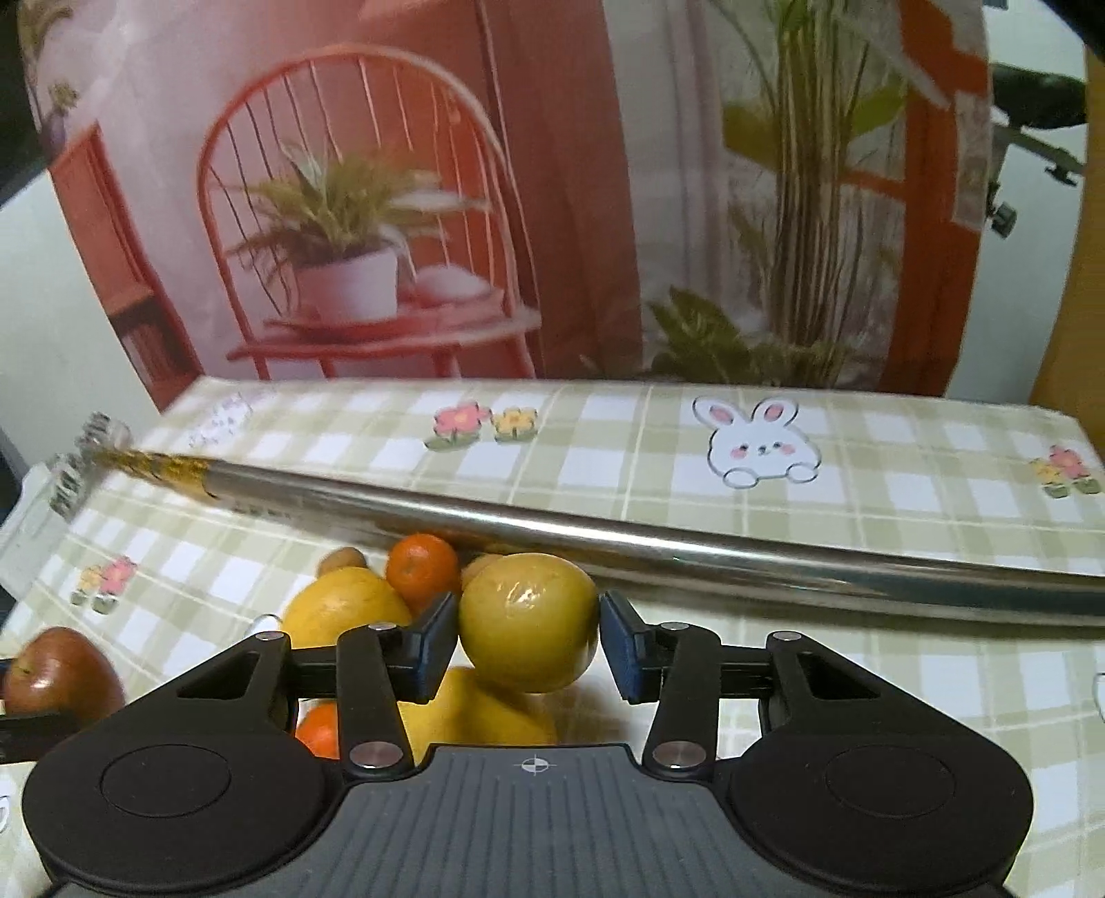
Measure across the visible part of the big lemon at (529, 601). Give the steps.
Physical span ≈ 3.8 cm
Opposite edges: (529, 553), (529, 691)
Span in the image = 691 − 553 = 138 px
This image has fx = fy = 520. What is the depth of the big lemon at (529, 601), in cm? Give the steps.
Depth = focal length × physical span ÷ span in the image = 520 × 3.8 ÷ 138 = 14.3 cm
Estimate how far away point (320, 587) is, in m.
0.208
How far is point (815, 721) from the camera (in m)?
0.059
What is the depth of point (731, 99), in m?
0.340
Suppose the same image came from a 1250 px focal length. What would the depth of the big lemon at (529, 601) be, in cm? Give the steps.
Depth = focal length × physical span ÷ span in the image = 1250 × 3.8 ÷ 138 = 34.4 cm
